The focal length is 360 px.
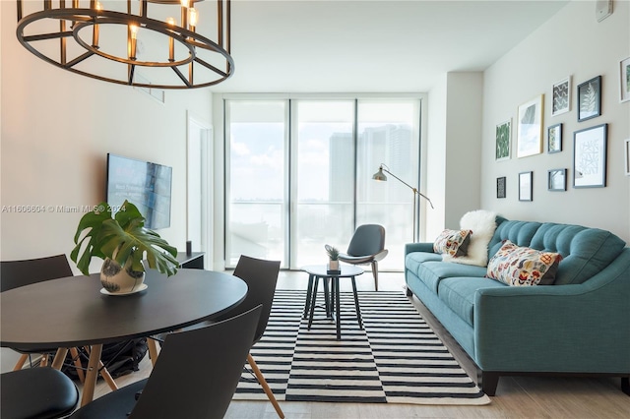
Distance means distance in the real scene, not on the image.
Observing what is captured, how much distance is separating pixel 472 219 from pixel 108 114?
368 centimetres

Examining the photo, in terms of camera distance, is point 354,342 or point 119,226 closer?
point 119,226

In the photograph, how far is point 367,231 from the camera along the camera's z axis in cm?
500

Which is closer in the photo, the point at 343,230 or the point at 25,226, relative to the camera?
the point at 25,226

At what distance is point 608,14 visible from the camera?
2.52 meters

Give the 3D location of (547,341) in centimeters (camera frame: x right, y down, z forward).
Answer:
(137, 78, 211)

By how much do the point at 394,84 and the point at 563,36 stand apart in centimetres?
233

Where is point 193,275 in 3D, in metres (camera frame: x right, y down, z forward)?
(-0.65, 0.35, 1.91)

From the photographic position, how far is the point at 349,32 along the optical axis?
3.51 m

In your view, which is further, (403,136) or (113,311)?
(403,136)

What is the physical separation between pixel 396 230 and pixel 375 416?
3.96m

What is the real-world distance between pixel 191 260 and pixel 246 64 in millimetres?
2449

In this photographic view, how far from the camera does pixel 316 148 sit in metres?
5.72

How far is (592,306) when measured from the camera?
209cm

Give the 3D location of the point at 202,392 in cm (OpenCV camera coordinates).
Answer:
(-32, 51, 101)

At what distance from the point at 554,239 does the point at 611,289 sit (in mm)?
654

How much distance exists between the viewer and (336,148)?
225 inches

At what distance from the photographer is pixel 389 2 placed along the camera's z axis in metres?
2.98

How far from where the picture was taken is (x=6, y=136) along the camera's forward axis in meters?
2.05

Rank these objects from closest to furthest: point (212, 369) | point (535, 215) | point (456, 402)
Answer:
1. point (212, 369)
2. point (456, 402)
3. point (535, 215)

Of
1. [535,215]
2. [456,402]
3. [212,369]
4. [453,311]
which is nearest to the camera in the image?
[212,369]

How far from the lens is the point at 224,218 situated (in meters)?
5.75

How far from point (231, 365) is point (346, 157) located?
487cm
